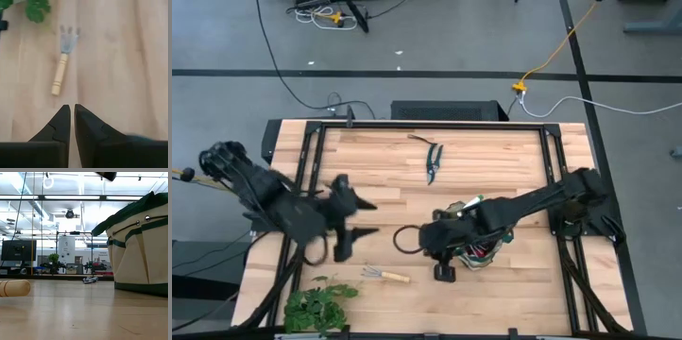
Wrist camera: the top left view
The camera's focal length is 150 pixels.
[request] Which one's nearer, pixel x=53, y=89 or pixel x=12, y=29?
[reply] pixel x=53, y=89
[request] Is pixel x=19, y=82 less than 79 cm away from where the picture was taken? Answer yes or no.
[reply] yes
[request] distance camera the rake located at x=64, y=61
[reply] about 32.6 cm
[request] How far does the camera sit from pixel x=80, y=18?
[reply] about 35.8 cm
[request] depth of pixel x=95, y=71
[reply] about 32.4 cm
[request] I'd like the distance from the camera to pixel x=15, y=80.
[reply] about 32.3 cm
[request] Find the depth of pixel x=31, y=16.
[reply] about 30.5 cm
